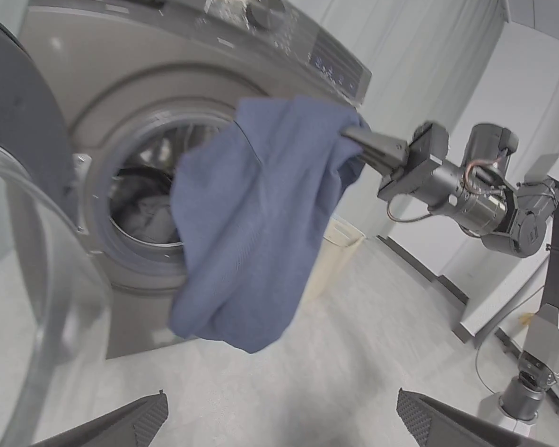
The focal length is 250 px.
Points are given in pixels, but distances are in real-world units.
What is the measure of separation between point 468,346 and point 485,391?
0.454 meters

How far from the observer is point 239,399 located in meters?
0.557

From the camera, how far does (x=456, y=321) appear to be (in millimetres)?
1703

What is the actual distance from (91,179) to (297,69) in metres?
0.361

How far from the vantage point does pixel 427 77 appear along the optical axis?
1444 mm

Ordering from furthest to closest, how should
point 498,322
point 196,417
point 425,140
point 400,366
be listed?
point 498,322 > point 400,366 > point 196,417 > point 425,140

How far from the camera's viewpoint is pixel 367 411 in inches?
25.98

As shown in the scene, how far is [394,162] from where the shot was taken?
239 mm

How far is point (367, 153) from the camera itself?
24.8cm

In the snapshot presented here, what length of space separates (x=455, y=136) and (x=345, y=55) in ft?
7.885

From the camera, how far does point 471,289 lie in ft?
7.110

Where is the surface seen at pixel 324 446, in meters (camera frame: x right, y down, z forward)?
(0.132, 0.616, 0.503)

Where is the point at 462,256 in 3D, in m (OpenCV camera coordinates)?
(1.933, 0.269, 2.211)

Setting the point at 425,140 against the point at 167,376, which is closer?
the point at 425,140

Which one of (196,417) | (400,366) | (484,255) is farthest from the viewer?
(484,255)

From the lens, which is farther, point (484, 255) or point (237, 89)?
point (484, 255)

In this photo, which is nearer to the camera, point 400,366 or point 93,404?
point 93,404

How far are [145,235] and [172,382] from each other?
1.293 ft

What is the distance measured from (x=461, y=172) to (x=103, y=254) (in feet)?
1.739

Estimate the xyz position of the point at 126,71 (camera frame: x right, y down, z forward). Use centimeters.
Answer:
(-18.9, -20.1, 26.4)

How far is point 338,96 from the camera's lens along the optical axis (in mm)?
468

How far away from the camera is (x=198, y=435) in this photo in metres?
0.425

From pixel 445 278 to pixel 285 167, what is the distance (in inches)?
112.73
